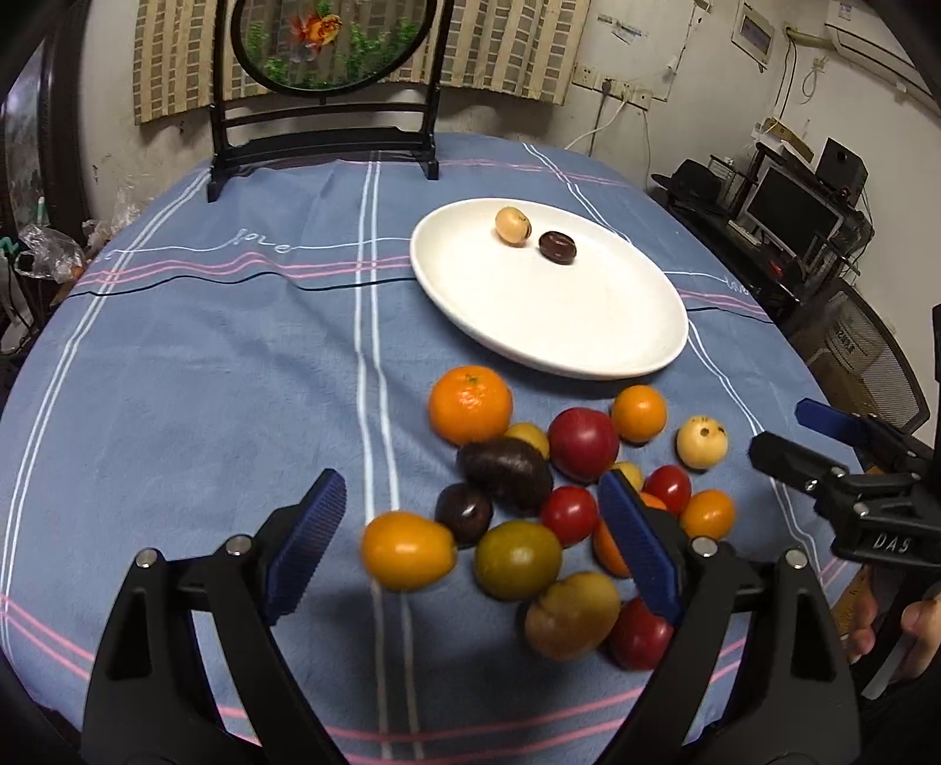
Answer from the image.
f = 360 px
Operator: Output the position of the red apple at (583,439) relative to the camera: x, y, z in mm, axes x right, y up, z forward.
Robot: (59, -35, 182)
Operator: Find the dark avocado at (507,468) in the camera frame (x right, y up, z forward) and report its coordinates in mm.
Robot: (17, -43, 159)
